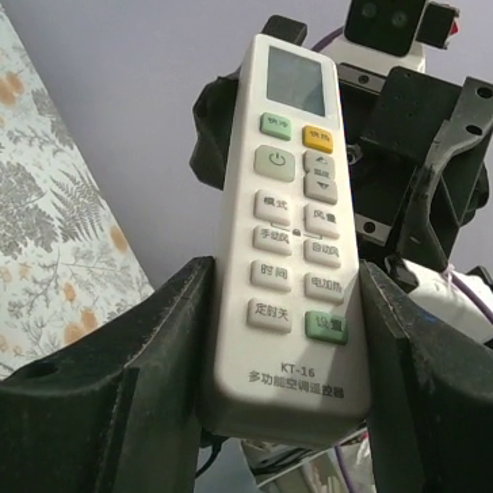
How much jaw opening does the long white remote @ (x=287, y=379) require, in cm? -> It measures about 3.6 cm.
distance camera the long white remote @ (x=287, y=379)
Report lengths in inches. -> About 4.3 in from the camera.
